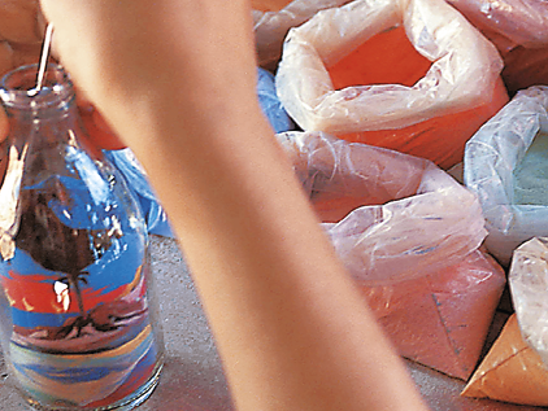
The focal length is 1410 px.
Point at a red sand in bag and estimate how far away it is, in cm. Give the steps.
Pixel: (392, 73)
Edges: (281, 60), (504, 88)
Apparent size = √((504 - 281)² + (88 - 60)²) = 225 px
Real size ≈ 11.0 cm
Distance = focal length × real size / apparent size = 1410 × 11.0 / 225 = 68.9 cm
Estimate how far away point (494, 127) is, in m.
0.678
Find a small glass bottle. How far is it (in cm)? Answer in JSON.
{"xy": [68, 262], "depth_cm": 56.1}
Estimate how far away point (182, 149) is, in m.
0.470
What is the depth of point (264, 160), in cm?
47.9
